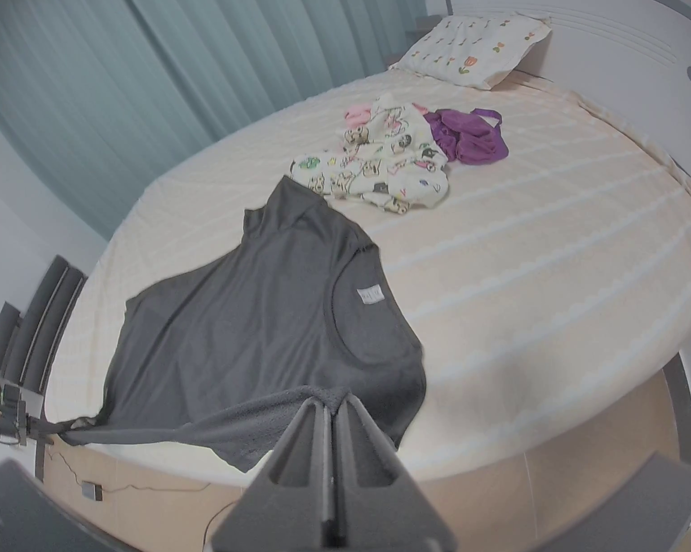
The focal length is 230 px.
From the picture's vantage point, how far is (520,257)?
0.268 m

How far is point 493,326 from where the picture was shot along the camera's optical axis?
23.4cm

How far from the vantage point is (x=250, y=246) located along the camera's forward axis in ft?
1.338

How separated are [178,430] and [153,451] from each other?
0.086 m

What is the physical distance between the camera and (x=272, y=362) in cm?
27.3

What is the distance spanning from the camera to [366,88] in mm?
838

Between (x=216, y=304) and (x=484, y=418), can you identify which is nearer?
(x=484, y=418)

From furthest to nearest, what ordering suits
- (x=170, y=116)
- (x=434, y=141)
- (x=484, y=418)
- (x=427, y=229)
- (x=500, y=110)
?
(x=170, y=116) > (x=500, y=110) > (x=434, y=141) > (x=427, y=229) > (x=484, y=418)

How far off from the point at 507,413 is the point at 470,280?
0.155m

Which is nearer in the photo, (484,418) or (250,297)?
(484,418)

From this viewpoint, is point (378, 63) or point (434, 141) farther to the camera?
point (378, 63)

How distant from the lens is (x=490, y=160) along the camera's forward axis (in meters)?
0.373

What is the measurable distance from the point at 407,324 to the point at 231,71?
1.661 meters

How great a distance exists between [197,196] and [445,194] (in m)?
0.742

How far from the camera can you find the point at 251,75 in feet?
3.477

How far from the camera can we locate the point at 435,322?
256 millimetres

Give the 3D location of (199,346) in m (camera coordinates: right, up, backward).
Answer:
(-0.228, -0.111, -0.315)

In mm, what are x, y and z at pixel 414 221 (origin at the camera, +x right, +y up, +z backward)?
(107, 84, -349)

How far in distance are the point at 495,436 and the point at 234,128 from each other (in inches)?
71.87

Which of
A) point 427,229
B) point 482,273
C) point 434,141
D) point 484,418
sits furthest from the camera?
point 434,141

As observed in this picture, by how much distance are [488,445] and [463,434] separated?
2.9 centimetres

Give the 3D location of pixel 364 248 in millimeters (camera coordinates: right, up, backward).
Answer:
(28, 38, -331)

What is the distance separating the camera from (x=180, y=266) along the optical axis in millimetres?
465
